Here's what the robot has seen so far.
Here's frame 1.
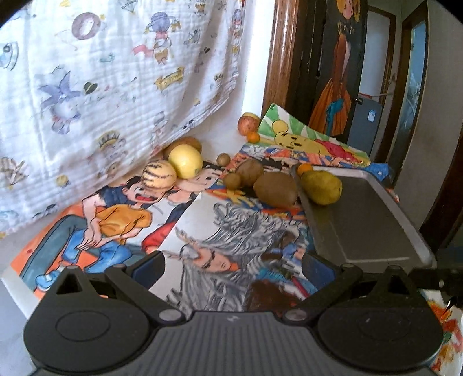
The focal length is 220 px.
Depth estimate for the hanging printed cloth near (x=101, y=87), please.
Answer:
189 mm
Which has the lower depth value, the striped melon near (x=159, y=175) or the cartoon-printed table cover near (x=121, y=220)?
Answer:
The cartoon-printed table cover
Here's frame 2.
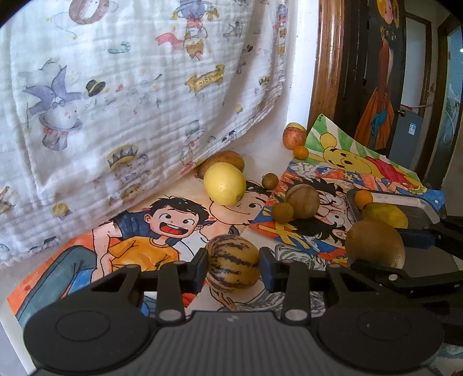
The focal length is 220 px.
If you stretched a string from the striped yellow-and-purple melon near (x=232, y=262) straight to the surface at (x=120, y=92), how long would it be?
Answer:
171 mm
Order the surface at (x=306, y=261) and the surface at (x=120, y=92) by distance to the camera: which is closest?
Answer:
The surface at (x=120, y=92)
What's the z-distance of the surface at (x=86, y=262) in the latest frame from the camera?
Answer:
176 mm
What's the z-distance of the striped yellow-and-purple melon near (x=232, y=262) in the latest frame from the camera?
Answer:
136 mm
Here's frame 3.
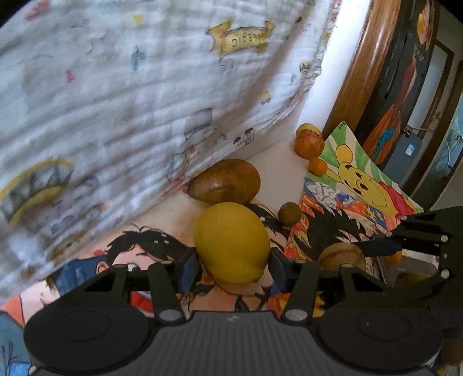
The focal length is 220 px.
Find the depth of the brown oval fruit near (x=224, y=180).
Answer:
197 mm
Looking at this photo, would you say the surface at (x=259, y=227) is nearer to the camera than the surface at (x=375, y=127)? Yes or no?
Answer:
Yes
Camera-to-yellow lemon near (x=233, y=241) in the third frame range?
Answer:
132 mm
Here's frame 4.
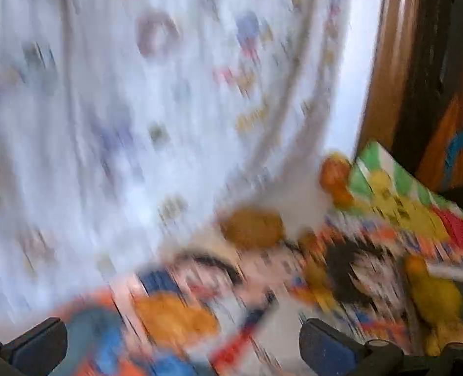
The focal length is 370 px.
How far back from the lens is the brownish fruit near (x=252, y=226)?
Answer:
441 mm
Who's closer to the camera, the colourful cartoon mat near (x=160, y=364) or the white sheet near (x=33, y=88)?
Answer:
The white sheet
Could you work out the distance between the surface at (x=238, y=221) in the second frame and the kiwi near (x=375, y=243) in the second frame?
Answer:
165 mm
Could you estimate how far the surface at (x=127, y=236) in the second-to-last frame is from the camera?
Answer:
157 mm
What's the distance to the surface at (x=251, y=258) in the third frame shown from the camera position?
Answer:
132 mm
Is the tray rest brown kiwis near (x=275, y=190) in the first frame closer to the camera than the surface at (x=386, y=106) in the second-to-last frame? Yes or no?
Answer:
Yes
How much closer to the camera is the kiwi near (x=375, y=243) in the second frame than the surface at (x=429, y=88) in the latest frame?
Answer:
722 mm
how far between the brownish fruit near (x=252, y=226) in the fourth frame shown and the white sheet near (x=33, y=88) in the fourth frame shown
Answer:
312 mm
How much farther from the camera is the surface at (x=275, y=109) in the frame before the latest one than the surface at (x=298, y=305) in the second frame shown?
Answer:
182 mm
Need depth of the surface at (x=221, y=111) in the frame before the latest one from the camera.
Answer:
143 mm
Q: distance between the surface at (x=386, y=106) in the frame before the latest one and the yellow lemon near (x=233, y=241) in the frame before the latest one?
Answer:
898 mm
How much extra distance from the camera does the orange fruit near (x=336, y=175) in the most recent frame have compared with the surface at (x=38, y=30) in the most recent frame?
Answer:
497 mm
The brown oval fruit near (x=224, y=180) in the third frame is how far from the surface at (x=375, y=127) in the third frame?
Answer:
812 mm
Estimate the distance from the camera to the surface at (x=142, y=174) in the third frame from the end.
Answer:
218 mm
